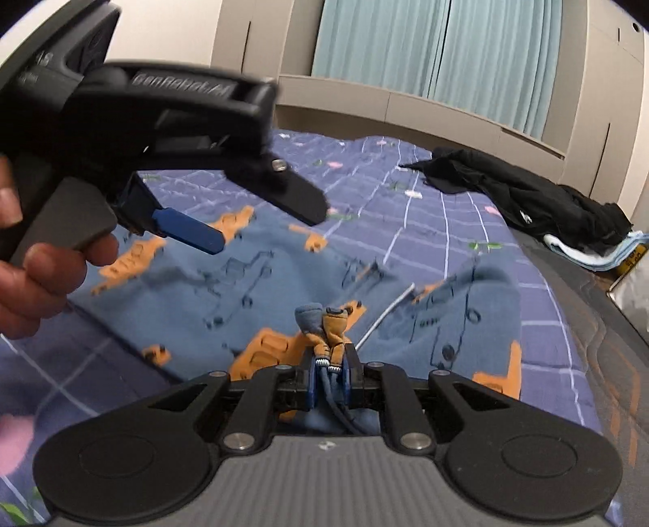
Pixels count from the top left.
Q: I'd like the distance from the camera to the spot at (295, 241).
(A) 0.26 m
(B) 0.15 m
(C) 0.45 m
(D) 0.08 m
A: (A)
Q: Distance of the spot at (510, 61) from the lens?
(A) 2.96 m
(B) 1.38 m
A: (B)
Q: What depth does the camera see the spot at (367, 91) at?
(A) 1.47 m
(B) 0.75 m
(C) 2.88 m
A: (A)
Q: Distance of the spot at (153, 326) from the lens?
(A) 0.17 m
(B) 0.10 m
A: (A)
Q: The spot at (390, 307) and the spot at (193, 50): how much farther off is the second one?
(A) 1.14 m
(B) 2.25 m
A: (A)
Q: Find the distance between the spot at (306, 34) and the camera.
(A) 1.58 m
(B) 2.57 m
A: (A)
